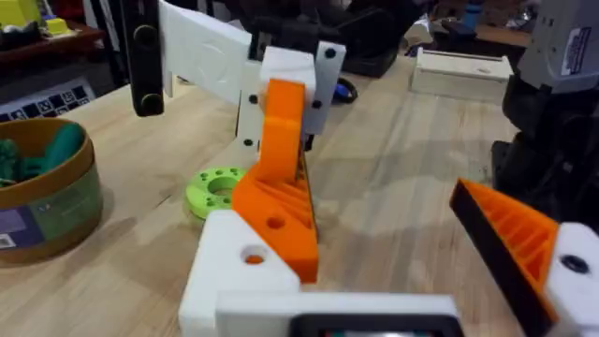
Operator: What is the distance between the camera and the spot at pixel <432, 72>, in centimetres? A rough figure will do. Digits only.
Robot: 70
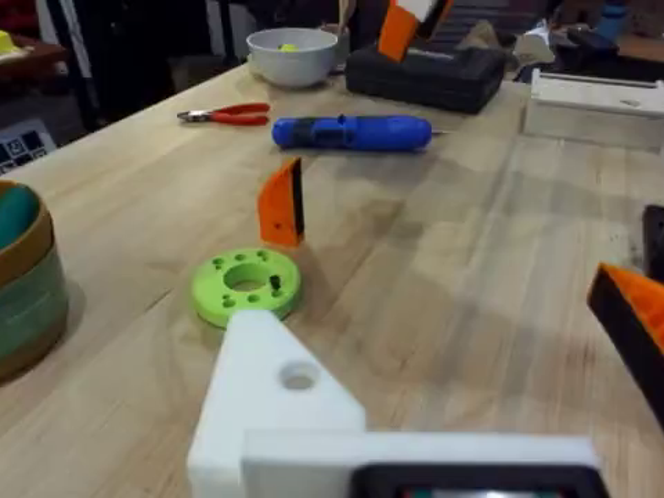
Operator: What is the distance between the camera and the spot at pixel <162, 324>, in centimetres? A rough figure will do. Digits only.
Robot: 41
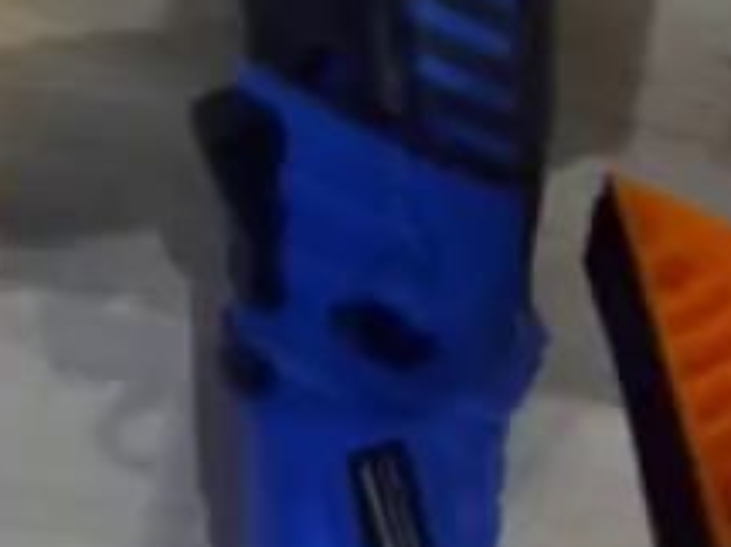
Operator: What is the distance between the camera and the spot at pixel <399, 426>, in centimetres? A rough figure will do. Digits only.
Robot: 20
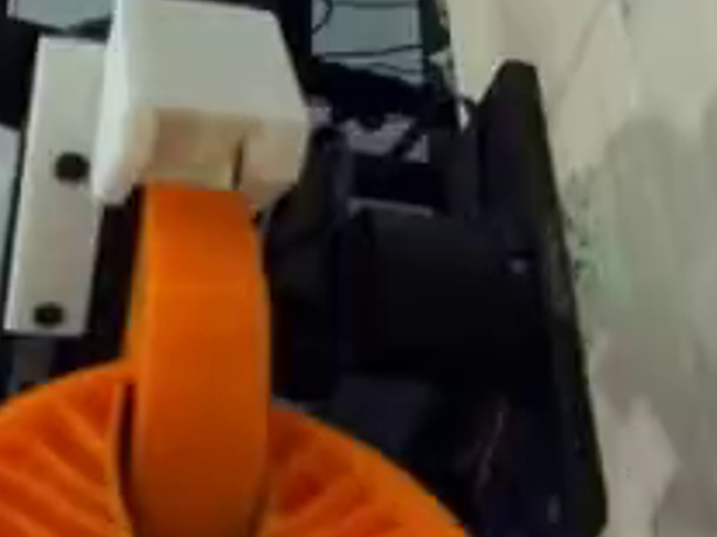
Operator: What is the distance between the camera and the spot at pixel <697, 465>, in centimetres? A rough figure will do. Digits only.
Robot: 37
